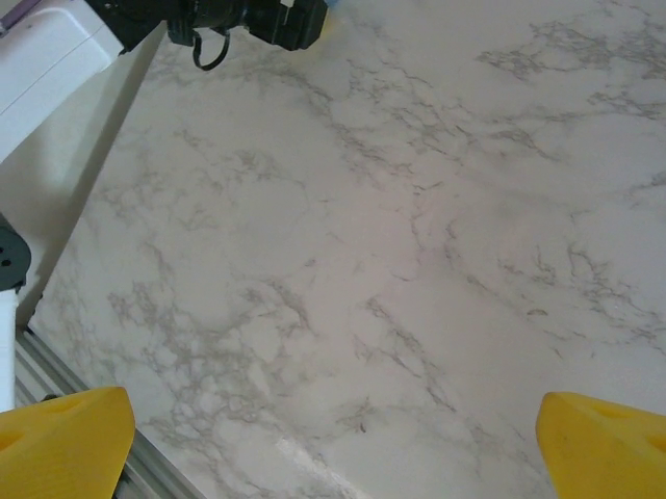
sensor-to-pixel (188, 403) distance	18.7 in
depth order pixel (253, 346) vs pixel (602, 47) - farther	pixel (253, 346)
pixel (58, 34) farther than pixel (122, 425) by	8.9 in
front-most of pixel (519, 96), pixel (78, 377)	pixel (519, 96)
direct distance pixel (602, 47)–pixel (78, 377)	28.9 in
